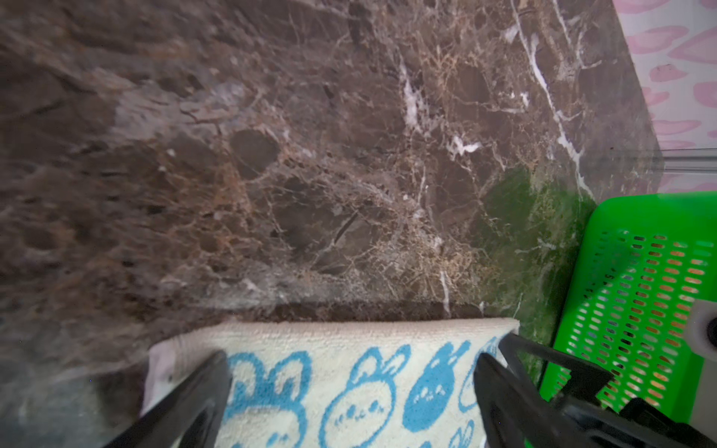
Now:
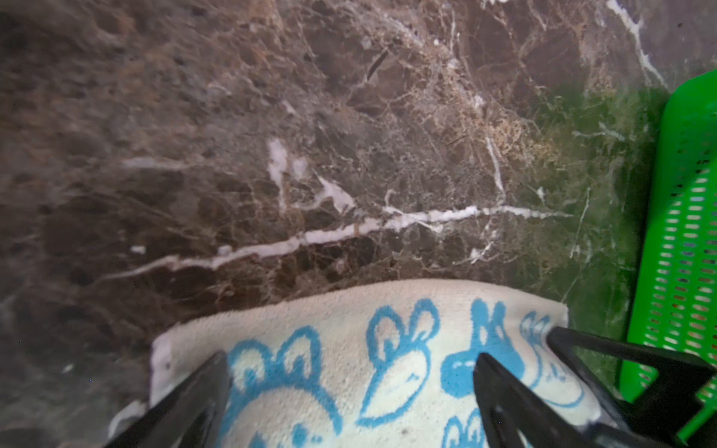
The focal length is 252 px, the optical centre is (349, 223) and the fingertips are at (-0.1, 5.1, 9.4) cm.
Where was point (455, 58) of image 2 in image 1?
[421, 208]
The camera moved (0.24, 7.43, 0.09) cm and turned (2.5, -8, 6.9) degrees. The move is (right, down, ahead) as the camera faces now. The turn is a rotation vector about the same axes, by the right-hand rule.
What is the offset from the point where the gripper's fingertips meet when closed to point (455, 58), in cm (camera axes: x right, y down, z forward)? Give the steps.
Match in image 1: (421, 208)
Lens distortion: small
Corrected for the turn = (421, 208) rotated by (-2.5, 8, -6.9) degrees = (459, 207)
Parallax in y = 207 - 58 = 149 px
Pixels from centre = 207 - 223 = -16 px
Depth = (focal length × move down - pixels from centre × move ahead) / parallax = (252 × 7.43 - (-16) × 0.09) / 149 = (1872.36 - (-1.44)) / 149 = 1873.8 / 149 = 12.6 cm
Right of the camera ≈ 5.3 cm
Down from the camera ≈ -7.8 cm
Offset = (right, down, depth) - fingertips = (5.3, -7.8, 12.6) - (-0.1, 5.1, 9.4) = (5.4, -12.9, 3.2) cm
Would the fingertips close on that exact spot? no
